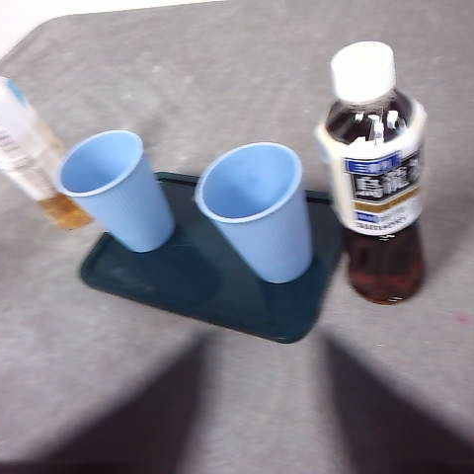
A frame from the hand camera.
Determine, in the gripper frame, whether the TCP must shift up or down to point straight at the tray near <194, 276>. down
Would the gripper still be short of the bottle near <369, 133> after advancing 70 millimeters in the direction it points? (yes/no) yes
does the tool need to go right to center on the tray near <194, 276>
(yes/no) no
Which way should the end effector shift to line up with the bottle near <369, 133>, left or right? right
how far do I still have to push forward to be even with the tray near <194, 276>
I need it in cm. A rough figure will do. around 27 centimeters
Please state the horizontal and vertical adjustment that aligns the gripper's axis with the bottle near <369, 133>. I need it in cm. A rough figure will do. right by 6 centimeters, up by 4 centimeters
